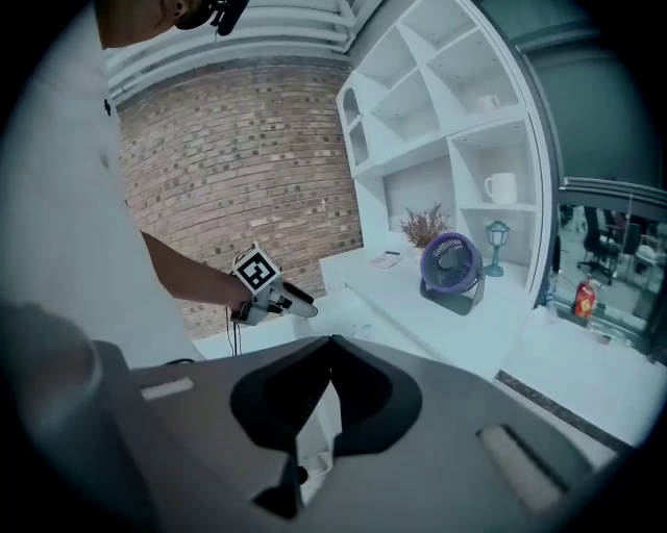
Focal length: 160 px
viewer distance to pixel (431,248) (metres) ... 0.398
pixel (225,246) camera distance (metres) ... 0.925
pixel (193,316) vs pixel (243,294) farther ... pixel (193,316)
